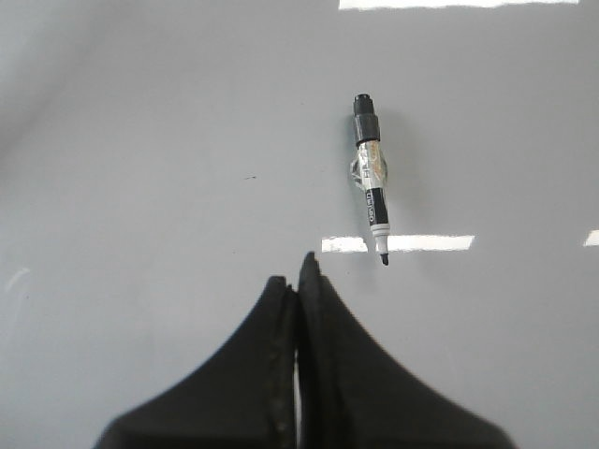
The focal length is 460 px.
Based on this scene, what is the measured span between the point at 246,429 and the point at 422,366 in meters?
0.33

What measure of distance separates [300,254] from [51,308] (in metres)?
0.20

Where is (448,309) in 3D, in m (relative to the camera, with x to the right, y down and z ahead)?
(0.117, 0.083, 0.363)

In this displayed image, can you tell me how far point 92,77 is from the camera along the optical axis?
0.39 m

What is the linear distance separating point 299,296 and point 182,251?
0.26 metres

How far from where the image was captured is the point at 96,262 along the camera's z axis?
0.36 m

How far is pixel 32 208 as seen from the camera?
37.0cm

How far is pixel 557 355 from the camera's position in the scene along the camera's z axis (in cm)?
35.8

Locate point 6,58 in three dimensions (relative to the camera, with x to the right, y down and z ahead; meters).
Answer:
(-0.251, -0.124, 0.394)

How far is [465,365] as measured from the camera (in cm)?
35.6

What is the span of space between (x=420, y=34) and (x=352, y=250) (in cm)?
19.8

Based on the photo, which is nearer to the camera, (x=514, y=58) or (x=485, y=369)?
(x=485, y=369)

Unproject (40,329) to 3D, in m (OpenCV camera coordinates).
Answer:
(-0.199, 0.096, 0.354)

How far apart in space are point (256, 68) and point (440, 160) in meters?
0.17

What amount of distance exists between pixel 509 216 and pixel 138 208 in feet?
0.98

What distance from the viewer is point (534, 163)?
383mm

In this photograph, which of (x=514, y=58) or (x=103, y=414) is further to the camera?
(x=514, y=58)

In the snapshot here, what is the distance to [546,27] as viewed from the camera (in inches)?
15.92

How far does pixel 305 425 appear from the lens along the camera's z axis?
0.09m

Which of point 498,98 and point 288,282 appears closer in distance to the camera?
point 288,282

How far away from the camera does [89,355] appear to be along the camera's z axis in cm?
35.2
